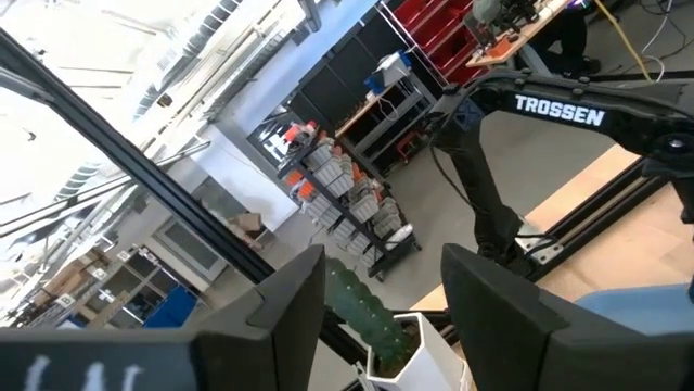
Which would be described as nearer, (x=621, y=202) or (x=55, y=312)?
(x=621, y=202)

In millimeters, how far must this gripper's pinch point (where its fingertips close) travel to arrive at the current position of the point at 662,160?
390

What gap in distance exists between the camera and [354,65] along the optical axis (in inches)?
158.61

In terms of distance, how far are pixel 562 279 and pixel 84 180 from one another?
15.175 ft

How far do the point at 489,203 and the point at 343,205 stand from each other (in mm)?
2236

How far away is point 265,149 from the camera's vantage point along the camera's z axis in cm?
459.4

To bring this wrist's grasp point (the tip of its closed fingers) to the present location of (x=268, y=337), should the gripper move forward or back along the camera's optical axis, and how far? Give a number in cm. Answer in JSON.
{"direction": "back", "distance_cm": 5.4}

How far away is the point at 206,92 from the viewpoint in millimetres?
4081

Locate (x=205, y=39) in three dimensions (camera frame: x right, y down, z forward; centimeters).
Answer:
(-135.5, -148.8, 327.4)

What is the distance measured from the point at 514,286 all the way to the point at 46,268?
5.307 metres

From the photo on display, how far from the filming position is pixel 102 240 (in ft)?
13.835

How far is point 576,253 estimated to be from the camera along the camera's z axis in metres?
0.636

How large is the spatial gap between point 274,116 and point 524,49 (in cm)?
295.0

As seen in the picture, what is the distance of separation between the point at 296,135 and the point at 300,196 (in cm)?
63.4

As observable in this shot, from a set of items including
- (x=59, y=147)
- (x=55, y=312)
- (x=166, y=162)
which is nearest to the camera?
(x=55, y=312)

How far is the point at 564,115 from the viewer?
39.1cm

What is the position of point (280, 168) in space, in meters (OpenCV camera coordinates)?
(-0.531, -0.223, 2.701)

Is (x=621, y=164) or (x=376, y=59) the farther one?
(x=376, y=59)

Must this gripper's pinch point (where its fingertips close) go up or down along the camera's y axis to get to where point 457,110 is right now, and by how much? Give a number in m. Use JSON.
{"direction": "up", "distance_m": 0.135}

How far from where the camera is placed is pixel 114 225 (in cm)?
435.0

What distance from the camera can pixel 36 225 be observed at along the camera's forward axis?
3551 mm

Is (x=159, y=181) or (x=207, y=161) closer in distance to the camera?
(x=159, y=181)

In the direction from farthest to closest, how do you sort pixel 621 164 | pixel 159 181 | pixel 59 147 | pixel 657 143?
pixel 59 147 → pixel 621 164 → pixel 159 181 → pixel 657 143

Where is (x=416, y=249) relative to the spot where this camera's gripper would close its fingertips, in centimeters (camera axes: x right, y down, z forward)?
(51.7, 38.1, 262.3)

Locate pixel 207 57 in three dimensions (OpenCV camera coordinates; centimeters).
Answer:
(-153.8, -152.7, 377.8)

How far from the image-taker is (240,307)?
6.5 centimetres

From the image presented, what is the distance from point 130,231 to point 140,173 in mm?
4697
